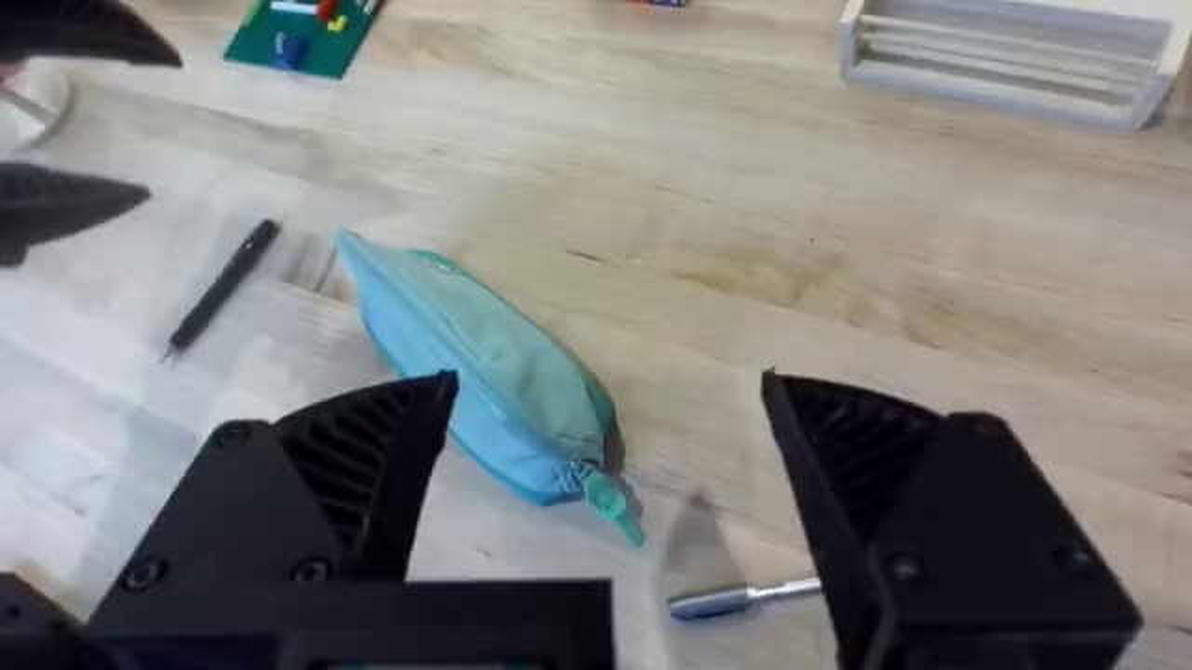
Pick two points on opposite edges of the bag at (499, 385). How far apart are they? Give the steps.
Real size ≈ 24.5 cm
Edge pixels: (339, 237), (629, 504)
Size in the image = √((629 − 339)² + (504 − 237)²) = 394 px
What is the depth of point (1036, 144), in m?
0.425
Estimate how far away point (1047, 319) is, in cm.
38.6
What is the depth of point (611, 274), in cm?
47.7
